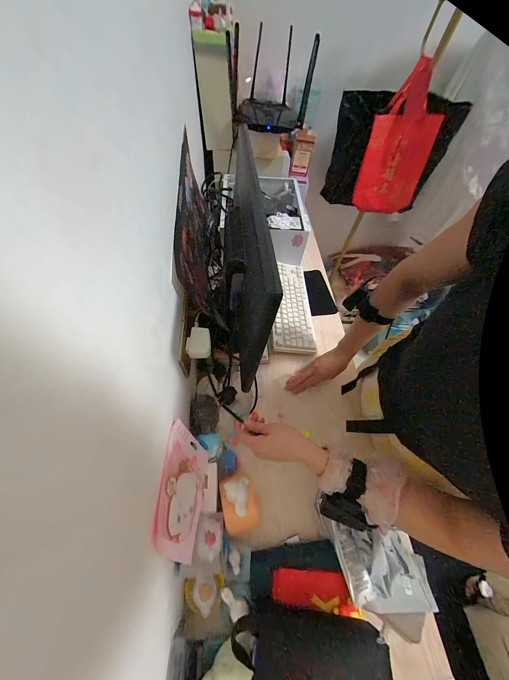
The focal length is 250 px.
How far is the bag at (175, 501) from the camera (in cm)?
39.3
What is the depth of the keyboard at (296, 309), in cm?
78.9
